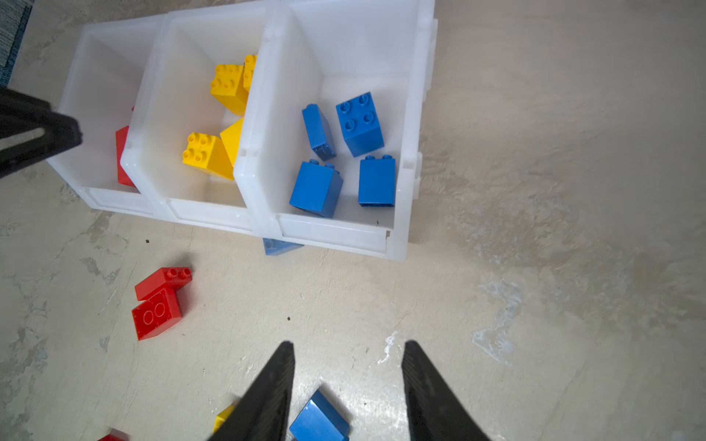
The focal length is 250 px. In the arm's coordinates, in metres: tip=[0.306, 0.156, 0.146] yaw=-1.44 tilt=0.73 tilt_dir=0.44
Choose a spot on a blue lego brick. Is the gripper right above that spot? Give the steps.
Blue lego brick: pixel (356, 112)
Spot straight below the gripper: (386, 311)
Offset right in the image: about -0.013 m
Offset up in the image: about 0.155 m
Image right, in the arm's axes = (cos(yaw), sin(yaw)) = (cos(-1.44), sin(-1.44)) = (0.130, -0.991)
Image up, in the arm's axes = (-sin(yaw), cos(yaw)) = (0.991, 0.130)
Move = offset right * image right + offset up * image up = -0.013 * (0.130, -0.991) + 0.155 * (0.991, 0.130) = (0.152, 0.033) m
New position = tip + move = (0.306, 0.156) + (0.152, 0.033) = (0.458, 0.189) m
Distance to move = sqrt(0.152^2 + 0.033^2) = 0.156 m
Lined up (within 0.02 m)? 0.156 >= 0.02, so no
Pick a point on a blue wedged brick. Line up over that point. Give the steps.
Blue wedged brick: pixel (376, 184)
Spot straight below the gripper: (386, 311)
Offset right in the image: about -0.003 m
Offset up in the image: about 0.102 m
Image right, in the arm's axes = (cos(yaw), sin(yaw)) = (cos(-1.44), sin(-1.44)) = (0.130, -0.991)
Image up, in the arm's axes = (-sin(yaw), cos(yaw)) = (0.991, 0.130)
Move = offset right * image right + offset up * image up = -0.003 * (0.130, -0.991) + 0.102 * (0.991, 0.130) = (0.101, 0.016) m
New position = tip + move = (0.306, 0.156) + (0.101, 0.016) = (0.407, 0.172) m
Distance to move = sqrt(0.101^2 + 0.016^2) = 0.102 m
Already lined up (within 0.02 m)? 0.102 >= 0.02, so no
